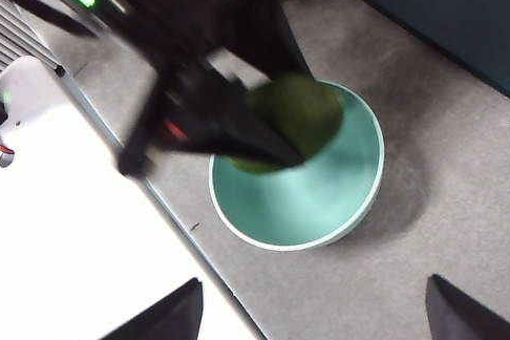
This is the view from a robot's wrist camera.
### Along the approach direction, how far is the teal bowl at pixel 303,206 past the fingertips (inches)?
about 8.4 in

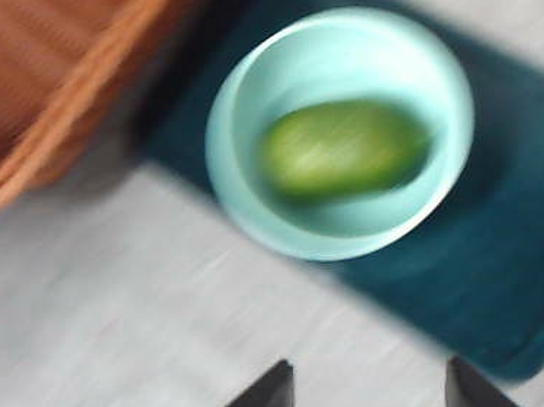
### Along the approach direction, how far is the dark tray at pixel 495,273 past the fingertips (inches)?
about 7.9 in

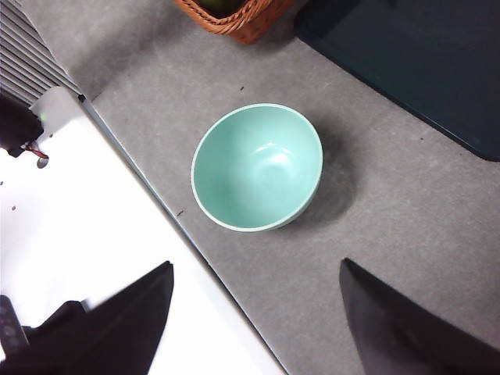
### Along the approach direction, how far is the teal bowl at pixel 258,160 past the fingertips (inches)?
about 9.4 in

